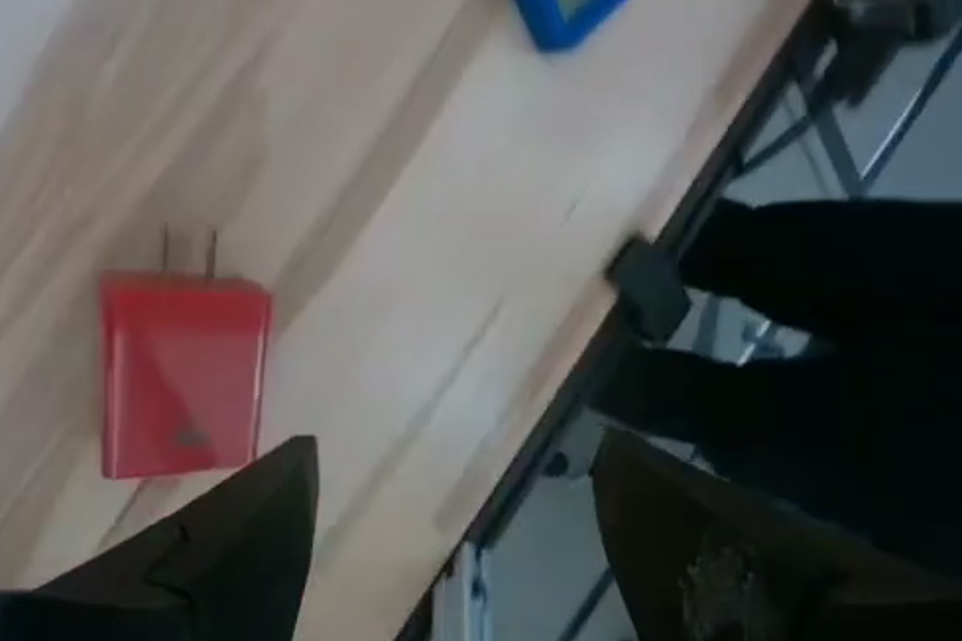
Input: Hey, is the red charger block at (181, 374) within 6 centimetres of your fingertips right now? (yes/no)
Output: no
